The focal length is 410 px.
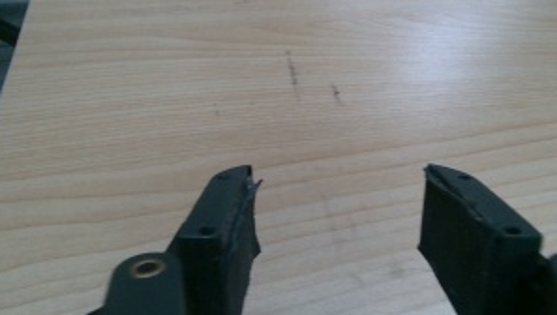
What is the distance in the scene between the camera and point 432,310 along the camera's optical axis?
0.147 meters

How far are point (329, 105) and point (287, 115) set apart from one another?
2.3 cm

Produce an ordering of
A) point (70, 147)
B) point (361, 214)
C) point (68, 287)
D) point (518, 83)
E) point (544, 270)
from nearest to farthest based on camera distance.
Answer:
point (544, 270) → point (68, 287) → point (361, 214) → point (70, 147) → point (518, 83)

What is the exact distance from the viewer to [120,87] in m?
0.220

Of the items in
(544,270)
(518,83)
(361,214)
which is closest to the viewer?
(544,270)

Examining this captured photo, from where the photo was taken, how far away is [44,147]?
19.4 centimetres

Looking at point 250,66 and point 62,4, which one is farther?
point 62,4

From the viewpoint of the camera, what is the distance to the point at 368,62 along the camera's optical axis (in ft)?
0.775

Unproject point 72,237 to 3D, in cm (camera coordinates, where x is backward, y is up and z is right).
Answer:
(-16.5, -3.2, -8.2)

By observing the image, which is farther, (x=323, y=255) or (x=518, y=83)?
(x=518, y=83)

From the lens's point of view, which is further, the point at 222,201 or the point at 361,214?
the point at 361,214

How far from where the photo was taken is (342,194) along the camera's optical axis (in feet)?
0.589

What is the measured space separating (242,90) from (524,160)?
0.146m

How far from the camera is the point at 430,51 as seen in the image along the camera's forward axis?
9.61 inches

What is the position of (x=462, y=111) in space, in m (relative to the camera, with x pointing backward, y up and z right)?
(-0.213, 0.024, 0.098)

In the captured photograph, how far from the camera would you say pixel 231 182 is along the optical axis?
94 millimetres

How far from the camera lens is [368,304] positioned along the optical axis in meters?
0.148

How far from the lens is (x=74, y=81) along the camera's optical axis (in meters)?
0.222

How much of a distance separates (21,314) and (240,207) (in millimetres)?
112

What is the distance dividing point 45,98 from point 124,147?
2.21 inches

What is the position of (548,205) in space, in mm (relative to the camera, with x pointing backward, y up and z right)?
(-177, -22, 122)

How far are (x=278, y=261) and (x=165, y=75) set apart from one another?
0.124 m

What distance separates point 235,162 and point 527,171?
139 millimetres
